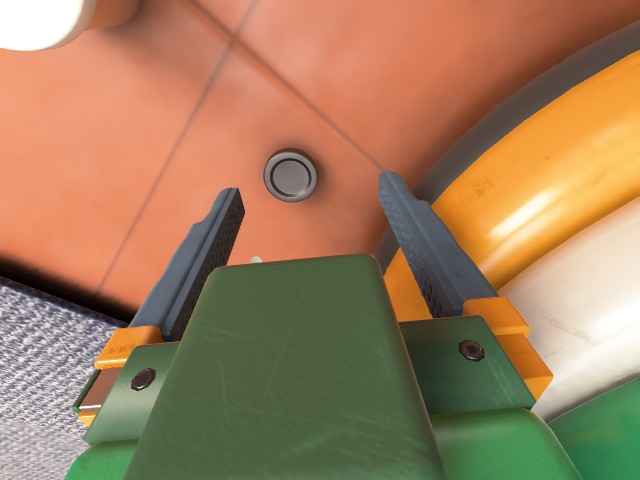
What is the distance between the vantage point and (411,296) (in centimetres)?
16.8

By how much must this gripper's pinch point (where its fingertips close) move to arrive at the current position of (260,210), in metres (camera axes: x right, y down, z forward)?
(-0.044, 0.003, 0.072)

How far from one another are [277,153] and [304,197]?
38mm

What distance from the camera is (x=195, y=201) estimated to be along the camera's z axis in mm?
231

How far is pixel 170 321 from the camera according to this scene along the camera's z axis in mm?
84

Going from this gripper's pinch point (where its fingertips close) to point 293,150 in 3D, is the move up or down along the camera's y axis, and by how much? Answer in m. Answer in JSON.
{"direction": "up", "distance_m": 0.035}

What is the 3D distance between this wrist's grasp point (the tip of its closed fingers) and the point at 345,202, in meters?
0.076

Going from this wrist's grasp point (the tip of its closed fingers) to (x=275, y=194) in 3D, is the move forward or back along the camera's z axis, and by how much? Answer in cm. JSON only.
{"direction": "forward", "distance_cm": 4.8}

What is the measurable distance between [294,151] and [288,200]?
1.50 inches

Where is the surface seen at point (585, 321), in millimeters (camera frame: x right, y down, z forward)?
(95, 29, 101)

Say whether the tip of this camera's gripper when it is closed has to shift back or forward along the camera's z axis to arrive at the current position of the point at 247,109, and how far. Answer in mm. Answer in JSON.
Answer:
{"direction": "forward", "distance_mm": 26}

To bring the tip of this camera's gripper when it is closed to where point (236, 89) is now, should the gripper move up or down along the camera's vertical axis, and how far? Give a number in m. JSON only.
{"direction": "up", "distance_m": 0.071}

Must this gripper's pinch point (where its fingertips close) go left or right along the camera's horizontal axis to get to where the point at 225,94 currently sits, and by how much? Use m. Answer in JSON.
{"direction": "left", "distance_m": 0.057}

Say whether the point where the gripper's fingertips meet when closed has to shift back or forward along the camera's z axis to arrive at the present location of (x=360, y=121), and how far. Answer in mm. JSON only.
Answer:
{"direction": "forward", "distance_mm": 34}

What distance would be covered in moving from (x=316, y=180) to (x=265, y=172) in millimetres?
37

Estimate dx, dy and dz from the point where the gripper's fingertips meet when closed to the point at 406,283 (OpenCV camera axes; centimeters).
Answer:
(5.9, 5.5, 0.8)

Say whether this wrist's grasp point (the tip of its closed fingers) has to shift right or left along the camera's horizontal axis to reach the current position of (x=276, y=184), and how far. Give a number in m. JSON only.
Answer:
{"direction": "left", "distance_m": 0.027}

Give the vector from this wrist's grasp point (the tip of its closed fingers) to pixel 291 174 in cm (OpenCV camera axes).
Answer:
(-1.5, -2.0, 4.1)

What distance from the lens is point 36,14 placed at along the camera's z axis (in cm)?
10.8

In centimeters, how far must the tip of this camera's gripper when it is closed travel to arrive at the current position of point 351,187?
7.2
